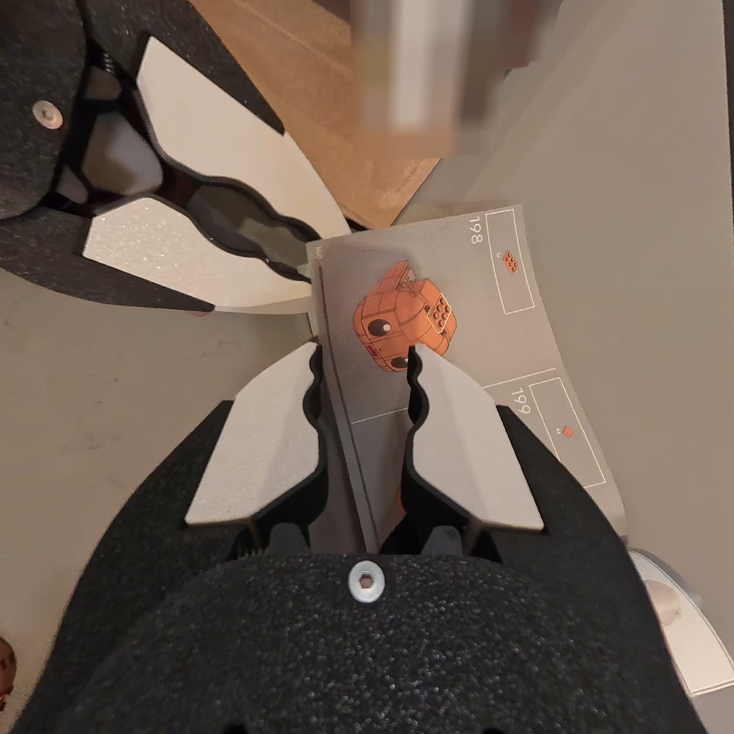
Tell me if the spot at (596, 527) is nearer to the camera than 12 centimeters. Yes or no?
Yes

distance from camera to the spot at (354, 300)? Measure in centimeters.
16.3

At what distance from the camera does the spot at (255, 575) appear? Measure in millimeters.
50

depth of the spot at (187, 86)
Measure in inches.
3.7

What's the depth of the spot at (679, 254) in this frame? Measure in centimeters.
17.7

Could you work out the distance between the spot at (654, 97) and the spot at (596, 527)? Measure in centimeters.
26.5

